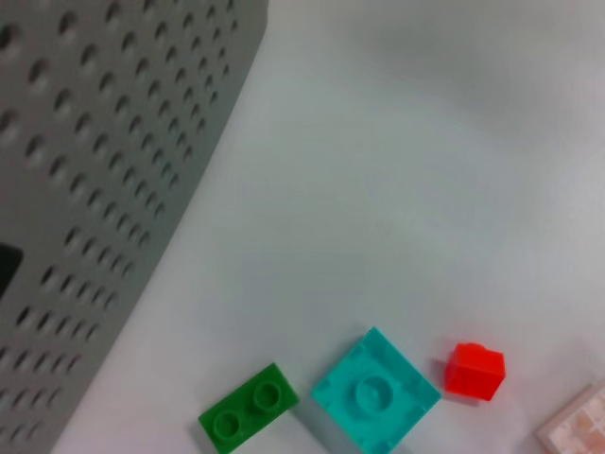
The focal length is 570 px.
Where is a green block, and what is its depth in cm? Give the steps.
Pixel: (248, 418)
Edges: (210, 438), (286, 381)
Size in the image = sqrt((286 - 210)^2 + (438 - 381)^2) = 95 px
Physical size: about 3.1 cm
Distance from the camera = focal length * physical size / size in the image = 570 * 3.1 / 95 = 18.6 cm
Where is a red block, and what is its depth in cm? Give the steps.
Pixel: (475, 372)
Edges: (469, 396), (481, 346)
Size in the image = sqrt((481 - 469)^2 + (396 - 346)^2) = 51 px
Physical size: about 1.7 cm
Distance from the camera = focal length * physical size / size in the image = 570 * 1.7 / 51 = 19.0 cm
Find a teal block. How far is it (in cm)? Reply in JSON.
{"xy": [375, 398], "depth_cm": 19.3}
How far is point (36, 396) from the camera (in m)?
0.155
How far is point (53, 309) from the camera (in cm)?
14.1
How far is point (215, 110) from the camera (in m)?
0.191
